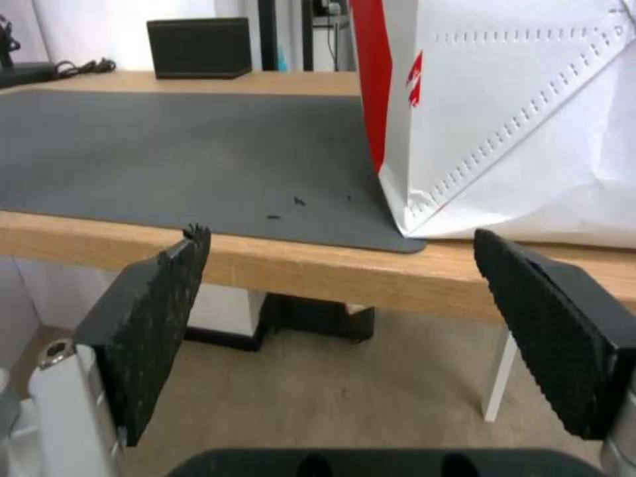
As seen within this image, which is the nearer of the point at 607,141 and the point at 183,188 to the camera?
the point at 607,141

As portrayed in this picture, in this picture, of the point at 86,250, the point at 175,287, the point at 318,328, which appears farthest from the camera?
the point at 318,328

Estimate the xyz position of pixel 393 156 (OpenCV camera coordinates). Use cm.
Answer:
(5.0, -4.1, 21.7)

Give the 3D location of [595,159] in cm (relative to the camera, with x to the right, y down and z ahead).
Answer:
(15.6, -3.2, 17.9)

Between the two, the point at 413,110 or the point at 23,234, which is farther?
the point at 23,234

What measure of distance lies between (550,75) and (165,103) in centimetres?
57.9

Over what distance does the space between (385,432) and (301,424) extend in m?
0.255

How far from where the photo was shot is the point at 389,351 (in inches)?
45.76

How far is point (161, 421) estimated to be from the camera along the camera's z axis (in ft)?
3.319

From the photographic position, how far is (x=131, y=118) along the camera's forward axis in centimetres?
50.7

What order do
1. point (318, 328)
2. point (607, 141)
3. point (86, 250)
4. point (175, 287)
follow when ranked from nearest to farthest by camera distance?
point (175, 287)
point (607, 141)
point (86, 250)
point (318, 328)

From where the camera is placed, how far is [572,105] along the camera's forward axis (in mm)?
174

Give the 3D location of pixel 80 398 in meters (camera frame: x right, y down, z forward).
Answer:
(-0.050, 0.026, 0.067)

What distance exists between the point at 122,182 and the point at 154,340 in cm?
28.3

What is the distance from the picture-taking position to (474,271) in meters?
0.195

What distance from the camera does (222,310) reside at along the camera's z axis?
1212 mm

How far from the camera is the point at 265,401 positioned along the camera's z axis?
1.038 metres

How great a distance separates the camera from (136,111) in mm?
542

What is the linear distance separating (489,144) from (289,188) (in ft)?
0.541

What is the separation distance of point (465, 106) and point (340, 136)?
225 millimetres

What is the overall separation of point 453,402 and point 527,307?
3.472ft

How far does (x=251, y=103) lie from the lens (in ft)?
1.832

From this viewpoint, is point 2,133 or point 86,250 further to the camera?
point 2,133
